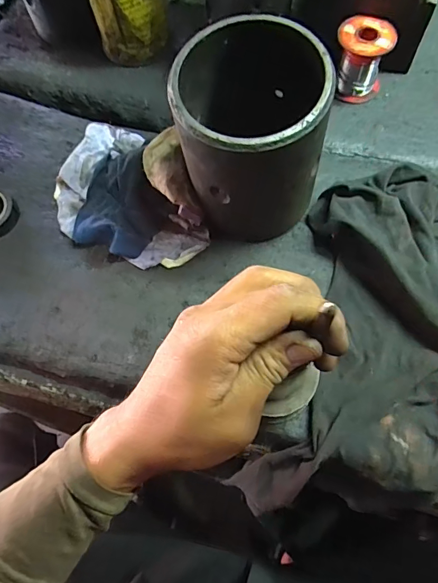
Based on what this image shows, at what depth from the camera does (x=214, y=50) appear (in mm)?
318

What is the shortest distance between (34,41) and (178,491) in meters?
0.94

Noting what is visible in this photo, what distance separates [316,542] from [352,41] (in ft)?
2.25

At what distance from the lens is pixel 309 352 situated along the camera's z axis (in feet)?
0.68

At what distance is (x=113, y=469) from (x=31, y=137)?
371 millimetres

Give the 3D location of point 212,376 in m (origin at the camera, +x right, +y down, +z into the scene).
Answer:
(-0.003, 0.042, 0.201)

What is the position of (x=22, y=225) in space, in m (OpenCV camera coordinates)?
(-0.190, -0.063, 0.413)

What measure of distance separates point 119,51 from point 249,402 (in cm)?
42.8

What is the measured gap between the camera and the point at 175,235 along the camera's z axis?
395 mm

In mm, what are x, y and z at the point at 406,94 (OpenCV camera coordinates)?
(197, -206, 447)

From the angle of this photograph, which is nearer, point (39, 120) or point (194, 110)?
point (194, 110)

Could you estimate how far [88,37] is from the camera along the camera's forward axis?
478mm

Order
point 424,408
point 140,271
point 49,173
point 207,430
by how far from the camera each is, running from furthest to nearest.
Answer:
point 49,173
point 140,271
point 424,408
point 207,430

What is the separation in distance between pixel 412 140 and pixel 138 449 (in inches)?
15.52

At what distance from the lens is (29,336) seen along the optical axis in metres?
0.36

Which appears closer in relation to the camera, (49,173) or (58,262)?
(58,262)

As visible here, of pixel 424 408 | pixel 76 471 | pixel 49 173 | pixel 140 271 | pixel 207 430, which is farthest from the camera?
pixel 49 173

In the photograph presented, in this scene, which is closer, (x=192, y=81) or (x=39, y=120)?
(x=192, y=81)

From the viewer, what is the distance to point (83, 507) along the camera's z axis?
23.2 centimetres

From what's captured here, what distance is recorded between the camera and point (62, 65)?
1.595 feet

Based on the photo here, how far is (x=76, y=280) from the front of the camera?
0.38 meters

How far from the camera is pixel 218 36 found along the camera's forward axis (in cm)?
31.1

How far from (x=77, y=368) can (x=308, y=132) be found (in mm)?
253
